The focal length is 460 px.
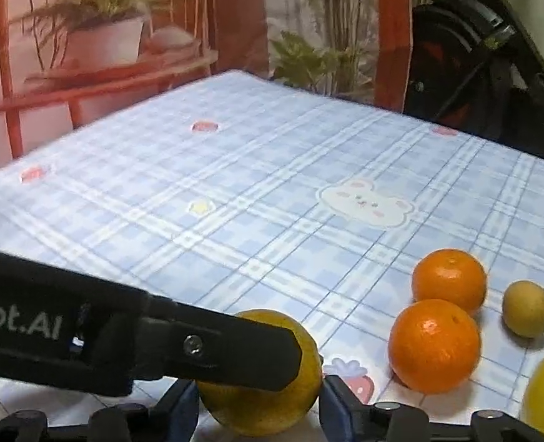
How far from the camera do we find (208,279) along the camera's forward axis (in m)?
0.242

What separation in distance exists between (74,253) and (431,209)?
22.7cm

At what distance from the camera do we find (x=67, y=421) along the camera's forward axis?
166mm

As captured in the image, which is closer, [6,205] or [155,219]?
[155,219]

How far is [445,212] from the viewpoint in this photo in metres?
0.291

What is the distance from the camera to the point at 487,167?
1.149ft

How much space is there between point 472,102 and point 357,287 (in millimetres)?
1002

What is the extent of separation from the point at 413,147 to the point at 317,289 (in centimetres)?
20.1

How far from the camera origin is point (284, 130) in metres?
0.408

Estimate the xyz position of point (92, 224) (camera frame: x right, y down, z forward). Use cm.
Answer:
(-11.7, 0.0, 29.1)

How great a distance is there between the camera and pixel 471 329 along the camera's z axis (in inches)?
6.51

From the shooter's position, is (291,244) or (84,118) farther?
(84,118)

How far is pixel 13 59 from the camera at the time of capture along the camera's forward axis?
0.710 meters

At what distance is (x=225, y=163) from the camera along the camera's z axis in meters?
0.355

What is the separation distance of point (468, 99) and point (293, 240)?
3.238 ft

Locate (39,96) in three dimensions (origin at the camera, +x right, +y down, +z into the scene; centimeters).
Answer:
(-42.3, -23.9, 76.8)

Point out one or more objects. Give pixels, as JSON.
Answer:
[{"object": "yellow-green citrus fruit", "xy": [266, 402]}]

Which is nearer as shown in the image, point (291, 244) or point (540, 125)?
point (291, 244)
